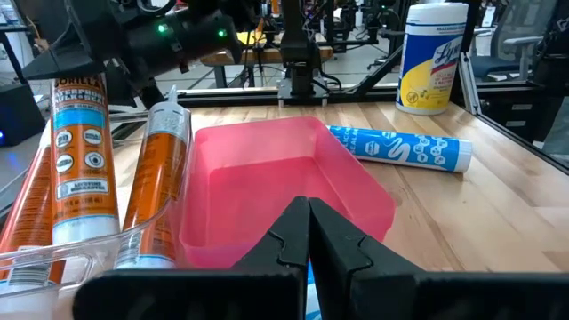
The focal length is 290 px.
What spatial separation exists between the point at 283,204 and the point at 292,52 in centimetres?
42.1

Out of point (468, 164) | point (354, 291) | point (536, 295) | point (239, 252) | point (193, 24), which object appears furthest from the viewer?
point (468, 164)

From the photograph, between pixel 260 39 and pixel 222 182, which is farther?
pixel 260 39

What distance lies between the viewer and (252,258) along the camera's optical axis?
0.062 meters

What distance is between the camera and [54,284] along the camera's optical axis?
21.8 cm

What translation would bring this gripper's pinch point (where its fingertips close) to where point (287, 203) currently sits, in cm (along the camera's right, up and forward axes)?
(-0.9, -3.3, 26.6)

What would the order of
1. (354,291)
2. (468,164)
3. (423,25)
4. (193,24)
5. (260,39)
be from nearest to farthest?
(354,291), (193,24), (468,164), (423,25), (260,39)

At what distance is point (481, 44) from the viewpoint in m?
2.917

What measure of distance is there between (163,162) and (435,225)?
306 mm

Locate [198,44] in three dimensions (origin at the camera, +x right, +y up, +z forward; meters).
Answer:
(-0.099, 0.132, 0.321)

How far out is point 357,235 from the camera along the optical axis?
0.074 meters

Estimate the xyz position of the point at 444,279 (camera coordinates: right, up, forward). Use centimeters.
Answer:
(1.9, -1.4, 3.5)

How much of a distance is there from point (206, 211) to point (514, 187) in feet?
1.350

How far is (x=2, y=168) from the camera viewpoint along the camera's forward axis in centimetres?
240.0

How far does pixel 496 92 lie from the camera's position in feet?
2.298

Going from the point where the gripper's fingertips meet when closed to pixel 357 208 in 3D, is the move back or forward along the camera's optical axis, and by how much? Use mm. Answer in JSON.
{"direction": "forward", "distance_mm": 220}

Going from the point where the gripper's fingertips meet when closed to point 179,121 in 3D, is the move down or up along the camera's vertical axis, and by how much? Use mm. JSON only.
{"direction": "up", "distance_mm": 68}

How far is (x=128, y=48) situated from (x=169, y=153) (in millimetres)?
115

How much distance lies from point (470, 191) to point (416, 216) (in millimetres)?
103

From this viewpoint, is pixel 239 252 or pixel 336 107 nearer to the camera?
pixel 239 252

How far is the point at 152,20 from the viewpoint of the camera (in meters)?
0.306

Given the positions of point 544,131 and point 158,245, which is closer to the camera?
point 158,245

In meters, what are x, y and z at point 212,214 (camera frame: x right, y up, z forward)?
(-0.092, -0.065, 0.359)

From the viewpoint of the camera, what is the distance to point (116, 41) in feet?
0.845

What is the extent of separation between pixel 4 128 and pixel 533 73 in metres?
3.992

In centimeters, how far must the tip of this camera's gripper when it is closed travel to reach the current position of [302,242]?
3.9

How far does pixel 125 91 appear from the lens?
0.350m
